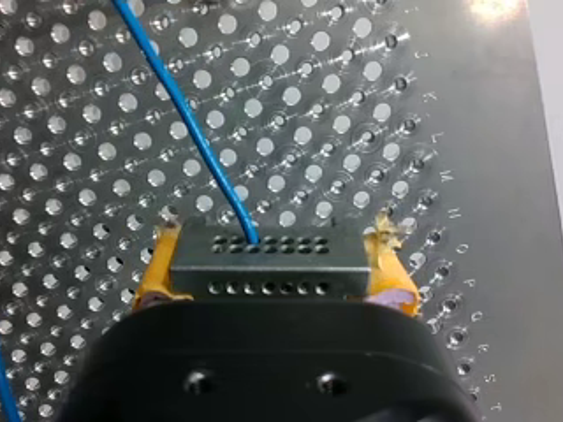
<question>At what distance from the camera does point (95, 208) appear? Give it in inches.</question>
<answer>Around 11.1 inches.</answer>
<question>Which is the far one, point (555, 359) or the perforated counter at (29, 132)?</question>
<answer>Point (555, 359).</answer>
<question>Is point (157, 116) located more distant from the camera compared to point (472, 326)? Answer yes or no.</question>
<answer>No.</answer>
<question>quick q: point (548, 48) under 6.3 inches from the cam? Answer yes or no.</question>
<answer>No.</answer>
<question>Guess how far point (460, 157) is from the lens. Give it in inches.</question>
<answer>Around 11.2 inches.</answer>
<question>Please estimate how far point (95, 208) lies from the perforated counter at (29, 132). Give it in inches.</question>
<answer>Around 2.0 inches.</answer>
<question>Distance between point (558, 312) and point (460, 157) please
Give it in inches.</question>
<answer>Around 4.4 inches.</answer>
